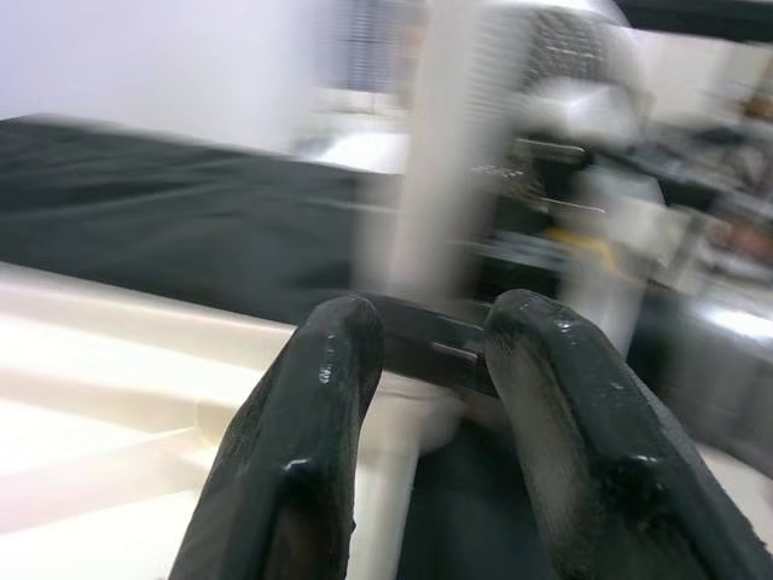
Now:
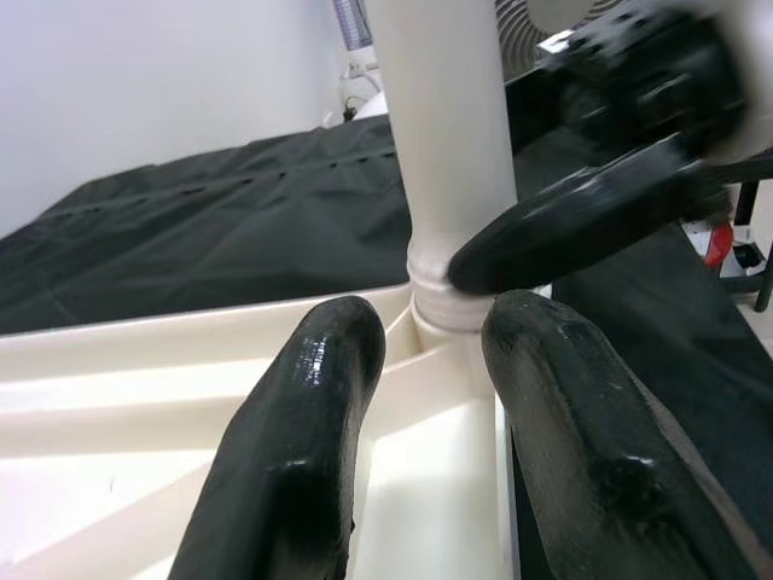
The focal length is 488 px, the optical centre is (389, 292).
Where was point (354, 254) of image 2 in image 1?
[291, 291]
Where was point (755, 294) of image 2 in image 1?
hidden
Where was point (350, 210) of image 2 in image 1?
[297, 249]
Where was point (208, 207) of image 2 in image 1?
[156, 194]
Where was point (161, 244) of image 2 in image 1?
[98, 215]
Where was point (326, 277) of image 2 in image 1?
[260, 304]
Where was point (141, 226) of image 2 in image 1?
[80, 189]
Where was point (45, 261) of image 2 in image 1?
out of view
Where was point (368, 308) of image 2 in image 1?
on the gripper
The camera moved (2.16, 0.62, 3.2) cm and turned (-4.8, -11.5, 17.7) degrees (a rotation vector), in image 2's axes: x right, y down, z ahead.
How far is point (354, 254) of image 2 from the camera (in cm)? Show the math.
Same point in image 1: (291, 291)
Lens distortion: small
Without the rotation = (291, 291) rotated by (4.8, 11.5, -17.7) degrees = (387, 265)
Shift in x = 387 − 354 = 33 px
Pixels from centre = 387 − 389 = -2 px
Depth = (focal length × move right − pixels from centre × move ahead) ÷ shift = (488 × 2.16 − (-2) × 3.2) ÷ 33 = (1054.08 − (-6.4)) ÷ 33 = 1060.48 ÷ 33 = 32.1 cm
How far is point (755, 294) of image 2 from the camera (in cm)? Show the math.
Same point in image 1: hidden, so can't triangulate
Estimated depth ≈ 104.7 cm
